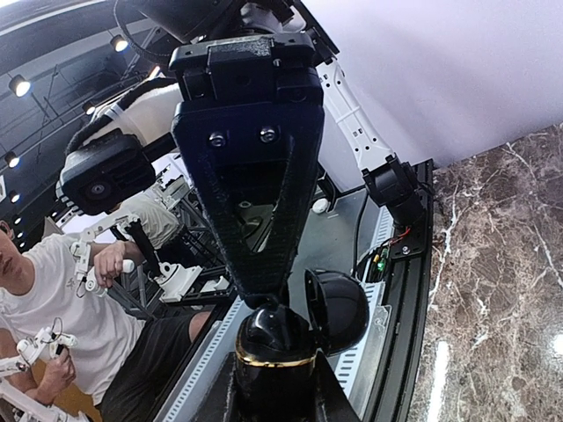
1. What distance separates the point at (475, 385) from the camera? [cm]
24.5 cm
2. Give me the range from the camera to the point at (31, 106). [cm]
306.5 cm
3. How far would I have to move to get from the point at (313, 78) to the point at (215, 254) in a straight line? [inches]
128.2 in
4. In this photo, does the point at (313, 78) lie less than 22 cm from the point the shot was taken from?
yes
